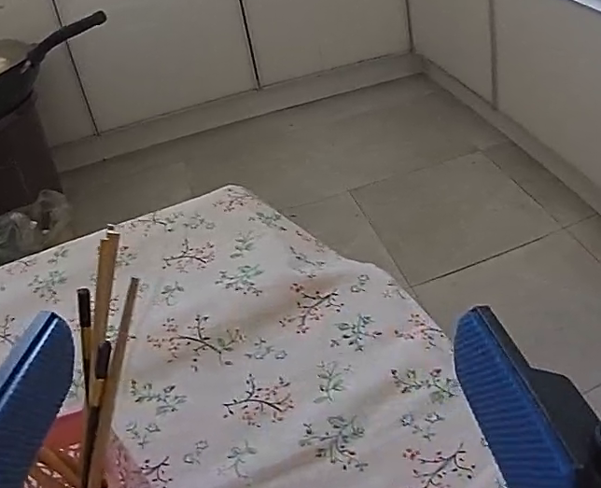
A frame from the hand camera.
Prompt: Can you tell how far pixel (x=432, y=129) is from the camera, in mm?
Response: Maybe 1248 millimeters.

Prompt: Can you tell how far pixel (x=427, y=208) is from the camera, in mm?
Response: Approximately 1033 millimeters.

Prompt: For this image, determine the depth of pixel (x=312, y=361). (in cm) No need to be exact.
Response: 47 centimeters or so.

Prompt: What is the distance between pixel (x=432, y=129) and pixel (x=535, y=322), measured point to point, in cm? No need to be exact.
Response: Roughly 60 centimeters.

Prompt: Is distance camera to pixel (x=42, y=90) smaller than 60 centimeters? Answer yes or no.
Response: No.

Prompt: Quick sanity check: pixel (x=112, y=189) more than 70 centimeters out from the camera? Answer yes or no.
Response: Yes.

